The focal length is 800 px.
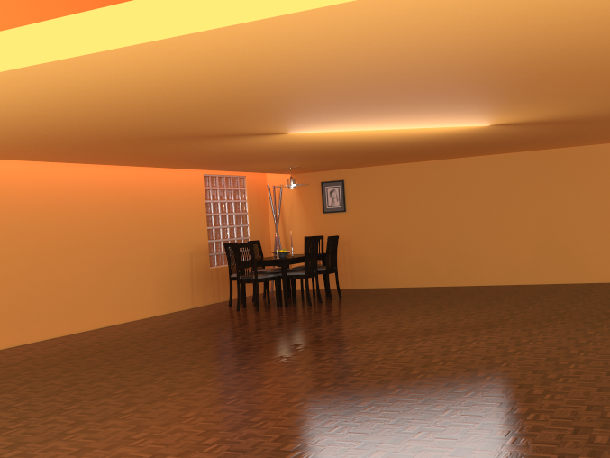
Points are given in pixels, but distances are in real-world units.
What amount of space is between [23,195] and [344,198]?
4.92 metres

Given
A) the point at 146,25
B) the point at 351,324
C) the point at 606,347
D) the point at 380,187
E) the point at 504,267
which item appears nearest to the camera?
the point at 146,25

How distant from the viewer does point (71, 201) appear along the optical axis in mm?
8352

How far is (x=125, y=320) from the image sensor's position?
8.99 meters

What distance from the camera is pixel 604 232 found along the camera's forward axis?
32.4 feet

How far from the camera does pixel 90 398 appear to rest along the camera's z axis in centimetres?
487

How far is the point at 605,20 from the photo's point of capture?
3.21 m

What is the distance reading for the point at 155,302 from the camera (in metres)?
9.49

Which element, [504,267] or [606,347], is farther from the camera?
[504,267]

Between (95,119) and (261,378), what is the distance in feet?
6.39

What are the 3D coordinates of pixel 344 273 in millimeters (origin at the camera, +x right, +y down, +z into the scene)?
(572, 645, 11507)

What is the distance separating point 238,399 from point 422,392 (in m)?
1.05

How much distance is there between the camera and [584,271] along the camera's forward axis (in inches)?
394

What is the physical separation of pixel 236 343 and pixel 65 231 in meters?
2.54

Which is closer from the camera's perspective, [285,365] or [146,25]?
[146,25]

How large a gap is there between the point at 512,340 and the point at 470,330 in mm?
672

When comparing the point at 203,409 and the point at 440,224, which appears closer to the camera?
the point at 203,409

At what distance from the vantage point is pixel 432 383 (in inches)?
183

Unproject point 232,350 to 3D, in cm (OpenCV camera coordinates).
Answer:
(-58, 98, 644)

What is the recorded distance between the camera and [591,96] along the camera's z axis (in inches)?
213

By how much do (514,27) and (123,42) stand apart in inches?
61.0

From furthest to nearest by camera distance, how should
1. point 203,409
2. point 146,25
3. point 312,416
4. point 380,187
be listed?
1. point 380,187
2. point 203,409
3. point 312,416
4. point 146,25

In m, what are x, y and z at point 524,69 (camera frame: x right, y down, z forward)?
(1.16, -0.84, 4.23)
